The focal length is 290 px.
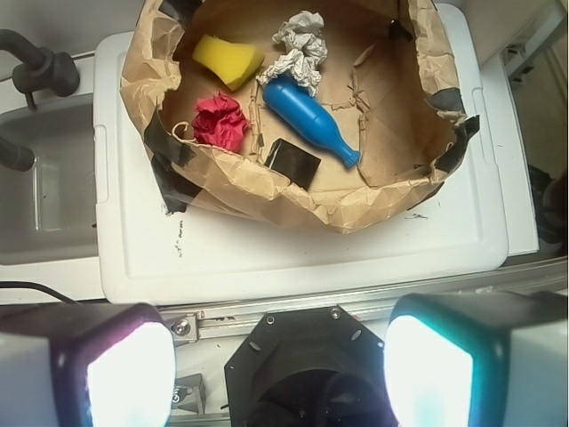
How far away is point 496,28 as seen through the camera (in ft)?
0.790

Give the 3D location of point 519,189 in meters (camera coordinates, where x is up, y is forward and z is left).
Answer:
(0.030, 0.284, -0.258)

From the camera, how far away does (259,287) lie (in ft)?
0.916

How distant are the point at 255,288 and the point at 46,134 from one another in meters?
0.293

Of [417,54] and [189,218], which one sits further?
[189,218]

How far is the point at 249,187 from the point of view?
0.183 metres

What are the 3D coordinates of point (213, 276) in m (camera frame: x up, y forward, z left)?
(-0.056, 0.281, 0.054)

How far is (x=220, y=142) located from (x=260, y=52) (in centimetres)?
10.3

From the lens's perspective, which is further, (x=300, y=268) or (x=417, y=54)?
(x=300, y=268)

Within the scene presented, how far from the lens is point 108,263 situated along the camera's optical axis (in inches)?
11.21

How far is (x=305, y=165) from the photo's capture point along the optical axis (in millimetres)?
272

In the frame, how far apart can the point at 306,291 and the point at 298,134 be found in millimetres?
154

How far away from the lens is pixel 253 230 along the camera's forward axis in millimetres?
283

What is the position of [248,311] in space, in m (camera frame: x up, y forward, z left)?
(-0.090, 0.280, 0.021)

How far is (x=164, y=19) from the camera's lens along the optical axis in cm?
20.6

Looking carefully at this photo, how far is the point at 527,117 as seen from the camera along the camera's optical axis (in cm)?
28.9

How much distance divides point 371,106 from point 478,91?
11.1 centimetres

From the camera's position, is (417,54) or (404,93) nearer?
(417,54)

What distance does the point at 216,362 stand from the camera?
0.278 metres

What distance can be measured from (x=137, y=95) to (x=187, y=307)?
0.191m

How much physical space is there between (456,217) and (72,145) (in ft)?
1.358
